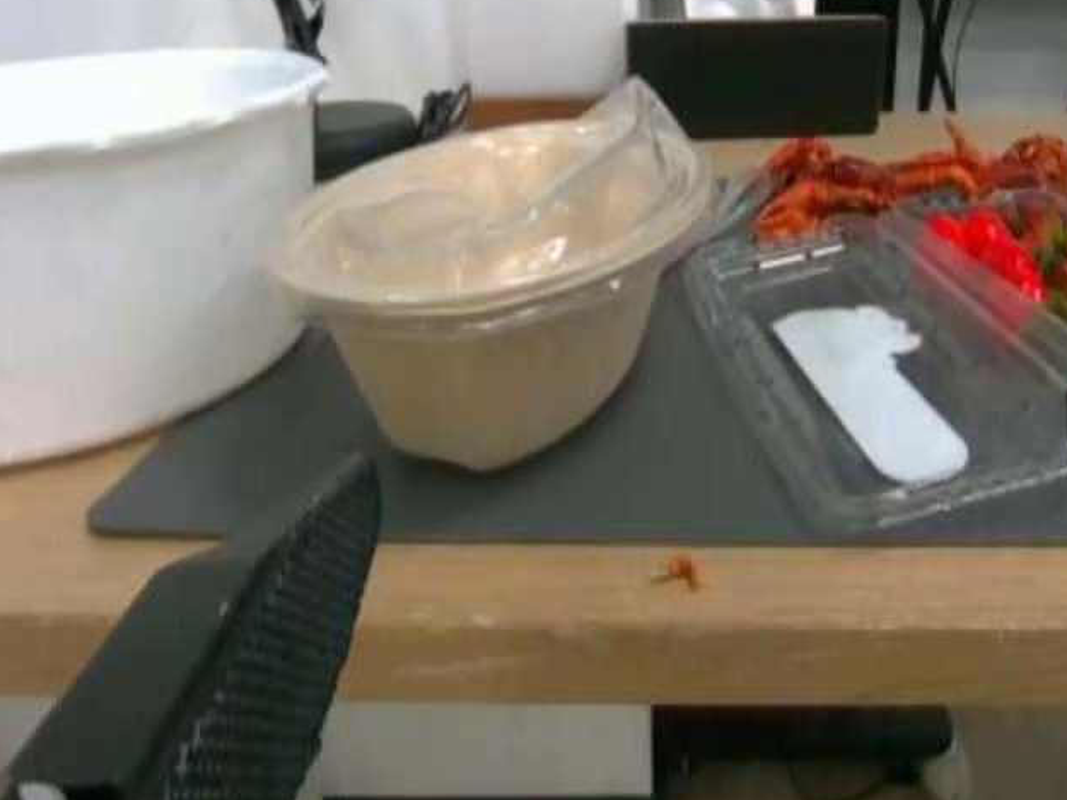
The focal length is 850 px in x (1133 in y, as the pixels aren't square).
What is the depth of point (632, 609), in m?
0.24
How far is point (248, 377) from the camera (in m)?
0.35
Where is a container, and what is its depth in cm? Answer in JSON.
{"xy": [487, 301], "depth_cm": 23.3}
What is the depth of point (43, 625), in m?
0.24
